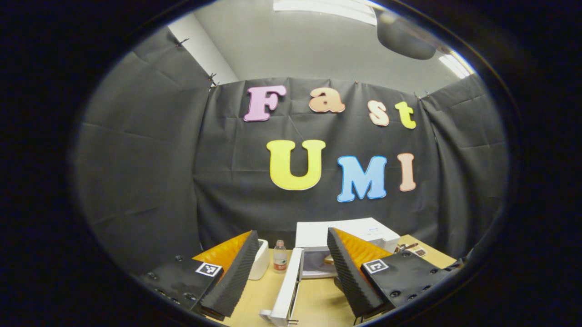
please estimate depth for the white container seen at x=262, y=259
Round it. Answer: ~50 cm
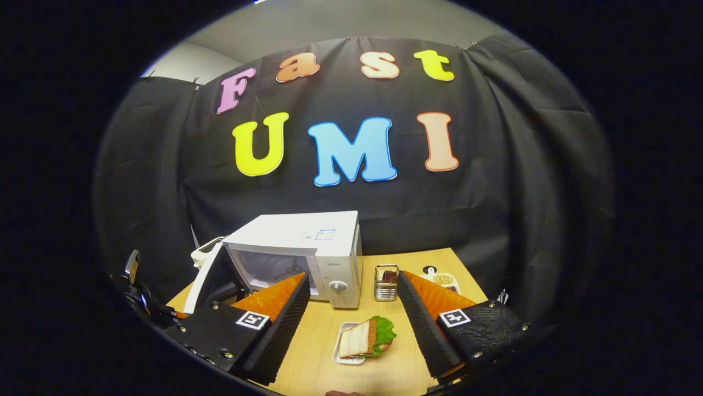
please estimate depth for the surface at x=202, y=183
Round it. Answer: ~67 cm
